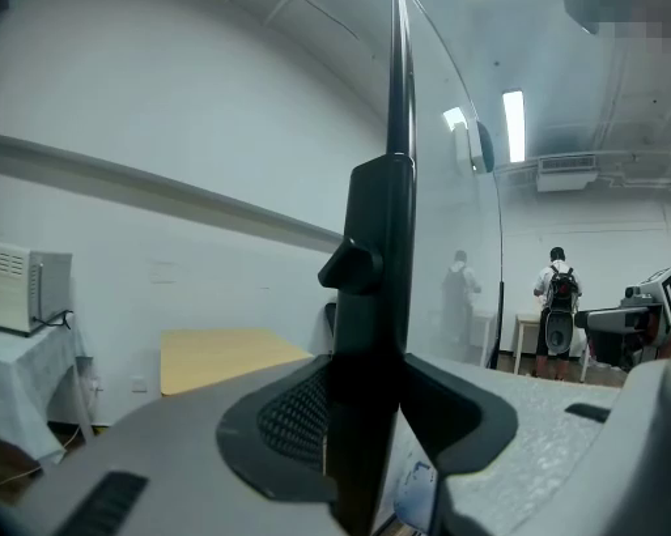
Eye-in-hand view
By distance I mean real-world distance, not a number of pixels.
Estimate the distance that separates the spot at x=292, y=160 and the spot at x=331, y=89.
0.99 m

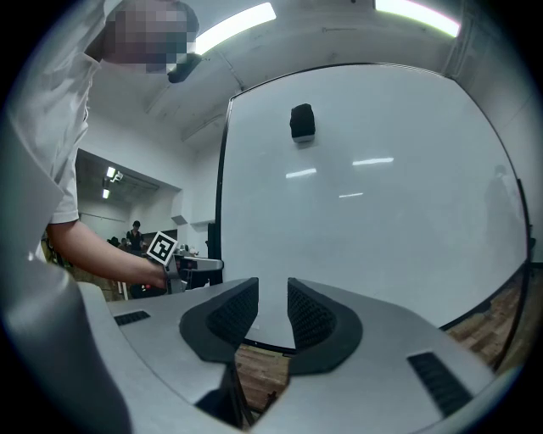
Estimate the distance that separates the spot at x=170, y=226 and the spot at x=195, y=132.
2.07 m

